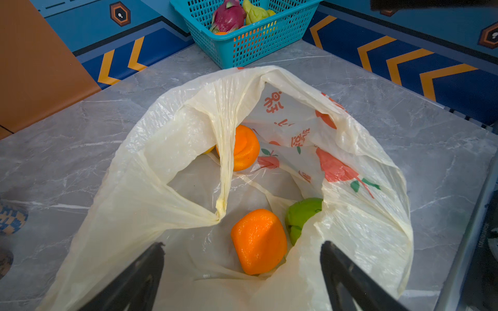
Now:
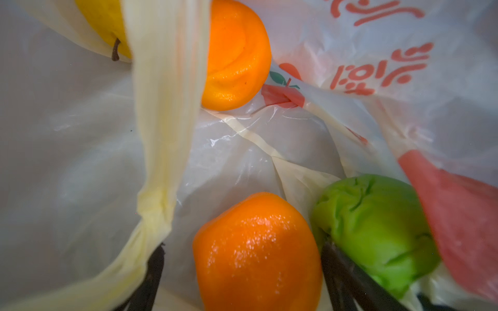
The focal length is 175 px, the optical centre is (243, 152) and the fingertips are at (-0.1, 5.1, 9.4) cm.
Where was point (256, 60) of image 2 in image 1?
[252, 148]
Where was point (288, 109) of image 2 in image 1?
[272, 169]
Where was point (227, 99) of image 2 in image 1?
[240, 165]
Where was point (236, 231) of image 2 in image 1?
[248, 222]
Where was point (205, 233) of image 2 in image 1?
[238, 226]
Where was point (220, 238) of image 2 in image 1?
[242, 224]
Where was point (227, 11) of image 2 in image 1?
[238, 129]
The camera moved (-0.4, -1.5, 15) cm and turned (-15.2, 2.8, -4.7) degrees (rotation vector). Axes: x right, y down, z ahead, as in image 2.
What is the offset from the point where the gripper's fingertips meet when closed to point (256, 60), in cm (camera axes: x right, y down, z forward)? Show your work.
Same point in image 1: (252, 148)
Lens distortion: small, but non-square pixels can throw off triangulation
Depth by eye ≈ 12.7 cm
Right of the camera ≈ 1.0 cm
Down from the camera ≈ -6.3 cm
From the fingertips = (right, down, depth) − fingertips = (1.0, -6.3, 12.7) − (-0.1, 5.1, 9.4) = (1.1, -11.4, 3.3) cm
Would the fingertips close on that exact spot? no
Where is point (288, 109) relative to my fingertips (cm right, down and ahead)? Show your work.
Same point in image 1: (272, 169)
Lens distortion: small
With the camera's turn undone = (272, 169) rotated by (15.2, -2.8, 4.7) degrees = (264, 124)
Disparity in x = 264 − 288 = -24 px
Pixels from centre = 264 − 243 = 21 px
Depth = (focal length × move right − pixels from centre × move ahead) ÷ disparity = (175 × (-0.4) − 21 × 15) ÷ (-24) = (-70 − 315) ÷ (-24) = -385 ÷ (-24) = 16.0 cm
Right of the camera ≈ 4.2 cm
Down from the camera ≈ -3.7 cm
From the fingertips = (right, down, depth) − fingertips = (4.2, -3.7, 16.0) − (-0.1, 5.1, 9.4) = (4.3, -8.8, 6.6) cm
Would the fingertips close on that exact spot? no
